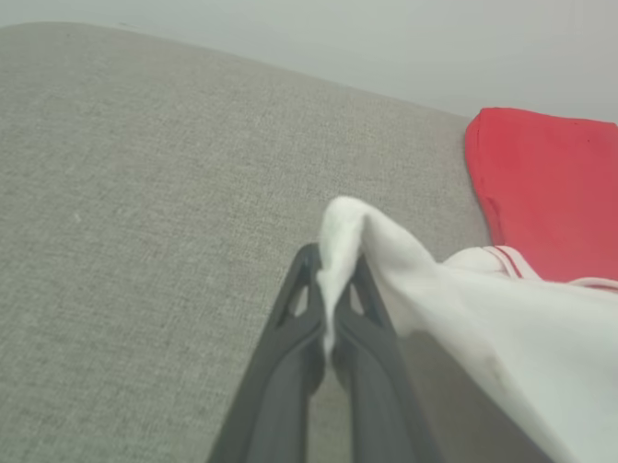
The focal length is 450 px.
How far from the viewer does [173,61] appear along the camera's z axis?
36.7cm

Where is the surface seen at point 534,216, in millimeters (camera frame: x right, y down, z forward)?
(136, -9, 264)

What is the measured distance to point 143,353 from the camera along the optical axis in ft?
0.548

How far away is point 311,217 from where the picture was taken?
9.23 inches

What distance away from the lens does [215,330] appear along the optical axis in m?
0.177

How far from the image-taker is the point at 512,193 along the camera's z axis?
0.279 meters

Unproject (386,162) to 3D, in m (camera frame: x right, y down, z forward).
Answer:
(0.050, -0.045, 0.292)

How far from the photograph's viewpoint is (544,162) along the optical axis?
1.060 ft

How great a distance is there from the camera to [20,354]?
161 millimetres

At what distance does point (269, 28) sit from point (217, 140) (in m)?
0.324

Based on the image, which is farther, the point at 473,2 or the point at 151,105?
the point at 473,2

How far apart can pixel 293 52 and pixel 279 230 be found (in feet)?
1.292

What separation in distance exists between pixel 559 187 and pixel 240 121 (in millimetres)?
222

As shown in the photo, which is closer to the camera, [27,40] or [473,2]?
[27,40]

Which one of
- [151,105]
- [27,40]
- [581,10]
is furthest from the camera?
[581,10]

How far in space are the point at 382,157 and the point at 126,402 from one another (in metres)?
0.207

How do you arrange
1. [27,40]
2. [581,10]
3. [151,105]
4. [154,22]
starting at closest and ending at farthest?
[151,105], [27,40], [581,10], [154,22]

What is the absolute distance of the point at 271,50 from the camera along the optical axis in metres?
0.554

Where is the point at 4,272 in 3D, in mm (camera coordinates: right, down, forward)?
(-119, 16, 183)

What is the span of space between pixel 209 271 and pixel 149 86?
18.3cm

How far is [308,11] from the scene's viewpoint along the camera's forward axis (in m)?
0.518

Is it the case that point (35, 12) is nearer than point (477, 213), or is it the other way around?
point (477, 213)

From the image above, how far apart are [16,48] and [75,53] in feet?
0.140
